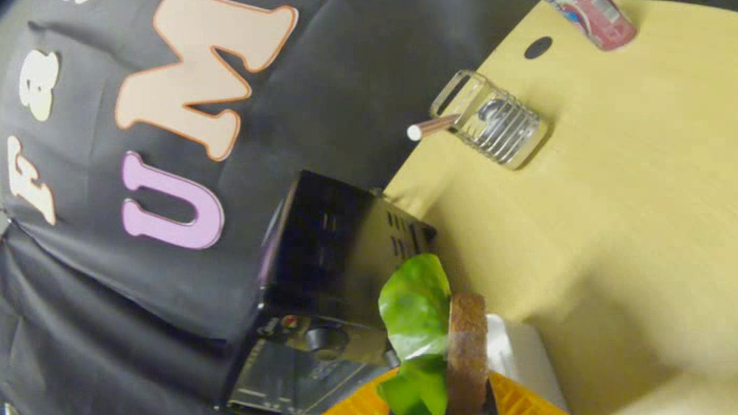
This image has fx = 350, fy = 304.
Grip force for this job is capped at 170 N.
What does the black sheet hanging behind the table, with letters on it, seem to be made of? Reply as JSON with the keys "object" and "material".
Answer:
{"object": "black sheet", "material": "fabric or plastic sheeting"}
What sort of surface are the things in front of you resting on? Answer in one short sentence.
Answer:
They are on a pale yellow, wood-look tabletop.
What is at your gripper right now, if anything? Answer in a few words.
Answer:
A green leaf and something brown
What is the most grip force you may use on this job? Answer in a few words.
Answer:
170 N
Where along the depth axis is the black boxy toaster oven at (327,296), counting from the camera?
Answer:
24.5cm
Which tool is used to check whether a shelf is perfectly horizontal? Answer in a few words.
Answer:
A spirit level
